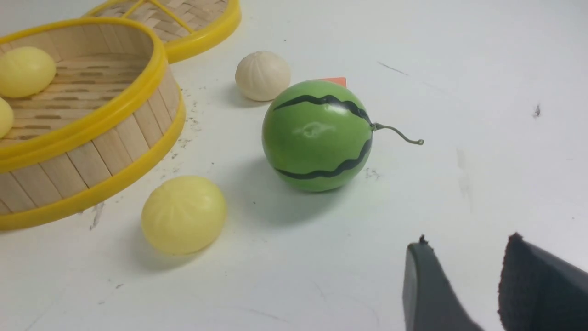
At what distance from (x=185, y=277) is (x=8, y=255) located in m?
0.14

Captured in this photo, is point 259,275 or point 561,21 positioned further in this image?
point 561,21

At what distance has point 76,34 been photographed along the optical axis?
428 millimetres

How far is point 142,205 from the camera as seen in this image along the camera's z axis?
31.6 centimetres

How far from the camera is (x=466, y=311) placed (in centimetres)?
22.5

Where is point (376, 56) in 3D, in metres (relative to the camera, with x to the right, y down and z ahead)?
(0.078, -0.122, 0.440)

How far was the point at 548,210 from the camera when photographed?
0.888 ft

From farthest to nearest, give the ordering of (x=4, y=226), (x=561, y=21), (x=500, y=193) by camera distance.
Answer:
1. (x=561, y=21)
2. (x=4, y=226)
3. (x=500, y=193)

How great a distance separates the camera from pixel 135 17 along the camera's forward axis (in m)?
0.49

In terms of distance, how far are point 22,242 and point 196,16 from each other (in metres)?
0.32

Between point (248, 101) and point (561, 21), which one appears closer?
point (248, 101)

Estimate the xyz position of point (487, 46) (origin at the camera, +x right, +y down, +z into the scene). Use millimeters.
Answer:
(188, -129, 428)

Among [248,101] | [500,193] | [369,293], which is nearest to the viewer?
[369,293]

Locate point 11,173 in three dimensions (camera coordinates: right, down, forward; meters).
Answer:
(-0.196, 0.000, 0.281)

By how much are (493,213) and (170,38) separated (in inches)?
15.30

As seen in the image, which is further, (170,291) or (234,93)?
(234,93)

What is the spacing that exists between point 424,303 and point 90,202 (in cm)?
29.9

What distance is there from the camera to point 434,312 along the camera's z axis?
0.08 metres

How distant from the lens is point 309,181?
0.27 m

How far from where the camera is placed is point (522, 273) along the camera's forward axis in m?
0.10

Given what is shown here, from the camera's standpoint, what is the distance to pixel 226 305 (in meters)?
0.25

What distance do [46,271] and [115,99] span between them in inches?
4.99

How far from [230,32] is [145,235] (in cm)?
32.8
